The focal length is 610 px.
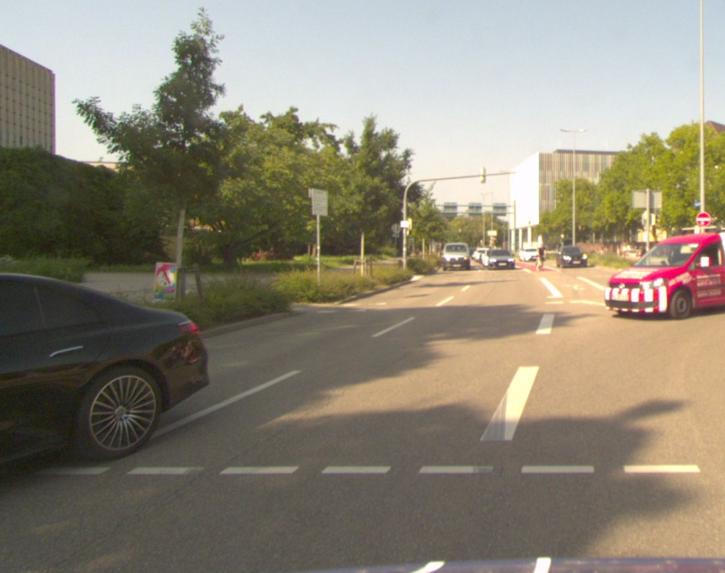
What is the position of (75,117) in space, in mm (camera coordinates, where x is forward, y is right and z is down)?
(11951, -4454, -2856)

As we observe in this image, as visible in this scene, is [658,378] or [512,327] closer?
[658,378]

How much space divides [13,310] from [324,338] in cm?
754

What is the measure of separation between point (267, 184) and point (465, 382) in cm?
2596

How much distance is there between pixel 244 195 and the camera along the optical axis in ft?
101

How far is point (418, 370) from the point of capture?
28.3ft

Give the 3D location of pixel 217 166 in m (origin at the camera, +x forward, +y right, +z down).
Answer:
(13.40, -2.59, -2.39)

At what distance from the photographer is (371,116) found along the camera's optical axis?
80.4ft

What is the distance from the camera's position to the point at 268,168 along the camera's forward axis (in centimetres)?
3150

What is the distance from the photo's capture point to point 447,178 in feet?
108

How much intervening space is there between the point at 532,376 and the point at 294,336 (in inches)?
247

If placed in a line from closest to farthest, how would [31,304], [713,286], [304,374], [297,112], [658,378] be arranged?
[31,304]
[658,378]
[304,374]
[713,286]
[297,112]

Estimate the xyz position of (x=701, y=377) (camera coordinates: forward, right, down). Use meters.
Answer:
(6.70, 4.12, 1.15)

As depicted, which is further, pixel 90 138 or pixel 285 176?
pixel 285 176

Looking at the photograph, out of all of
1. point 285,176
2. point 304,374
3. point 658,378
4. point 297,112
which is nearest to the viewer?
point 658,378

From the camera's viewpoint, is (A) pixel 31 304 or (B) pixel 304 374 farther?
(B) pixel 304 374

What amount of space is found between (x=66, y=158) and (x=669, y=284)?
112 feet

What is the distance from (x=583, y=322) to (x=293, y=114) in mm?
37112

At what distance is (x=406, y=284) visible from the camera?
27.9m

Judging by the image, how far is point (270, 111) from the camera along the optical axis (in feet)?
153

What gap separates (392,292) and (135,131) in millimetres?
14189

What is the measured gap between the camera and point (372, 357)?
9.93m

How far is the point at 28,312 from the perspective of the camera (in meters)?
5.14
